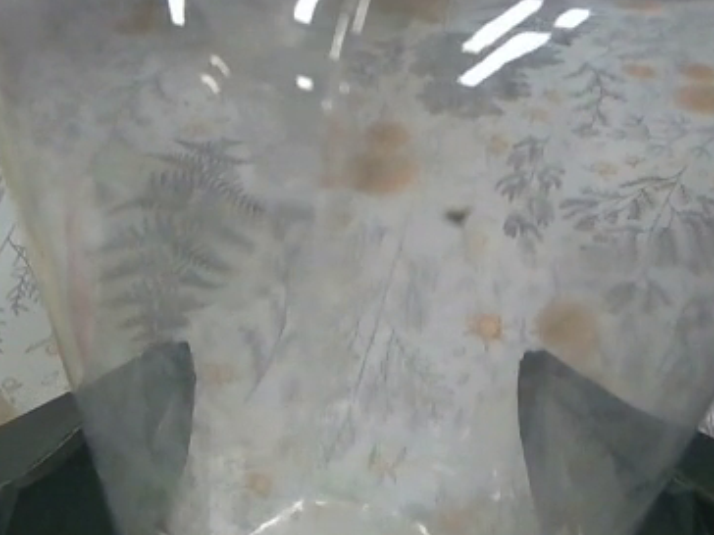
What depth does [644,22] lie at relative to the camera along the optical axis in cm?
52.9

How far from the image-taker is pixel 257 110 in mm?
465

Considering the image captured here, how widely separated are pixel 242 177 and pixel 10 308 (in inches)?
5.72

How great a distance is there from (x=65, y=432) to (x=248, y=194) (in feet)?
1.19

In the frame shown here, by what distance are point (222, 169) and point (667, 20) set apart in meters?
0.33

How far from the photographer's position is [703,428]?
1.095ft

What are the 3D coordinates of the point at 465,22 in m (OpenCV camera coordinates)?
(0.072, -0.163, 0.507)

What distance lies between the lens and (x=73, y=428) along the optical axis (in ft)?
0.32

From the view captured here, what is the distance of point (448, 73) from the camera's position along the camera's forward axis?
492mm

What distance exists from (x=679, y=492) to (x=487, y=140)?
41.7 cm

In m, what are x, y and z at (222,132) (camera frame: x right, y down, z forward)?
(-0.080, -0.081, 0.461)

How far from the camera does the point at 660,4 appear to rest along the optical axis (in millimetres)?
538

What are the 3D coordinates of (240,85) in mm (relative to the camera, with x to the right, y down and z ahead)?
(-71, -112, 470)

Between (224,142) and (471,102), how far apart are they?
6.17 inches

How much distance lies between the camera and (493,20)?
1.679ft

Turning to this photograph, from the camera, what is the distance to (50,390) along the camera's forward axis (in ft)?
1.19

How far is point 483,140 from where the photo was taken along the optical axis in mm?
477

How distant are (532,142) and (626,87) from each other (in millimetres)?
84
